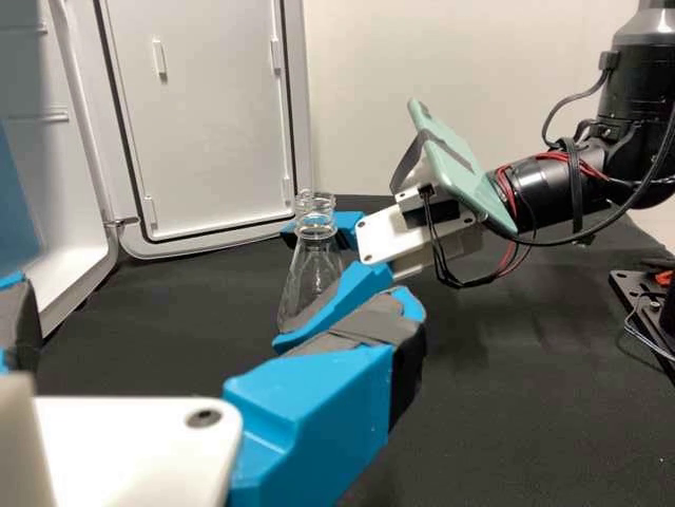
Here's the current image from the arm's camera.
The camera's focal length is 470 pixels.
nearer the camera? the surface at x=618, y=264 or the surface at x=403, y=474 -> The surface at x=403, y=474, by the look of it.
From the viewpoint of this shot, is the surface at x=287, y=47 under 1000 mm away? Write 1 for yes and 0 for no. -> 1
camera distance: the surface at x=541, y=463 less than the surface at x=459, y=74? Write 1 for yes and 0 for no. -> 1
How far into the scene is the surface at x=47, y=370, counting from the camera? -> Around 403 mm.
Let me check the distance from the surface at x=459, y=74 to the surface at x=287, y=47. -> Around 295 mm, point to point.
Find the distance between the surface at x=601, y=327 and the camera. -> Somewhere near 440 mm.
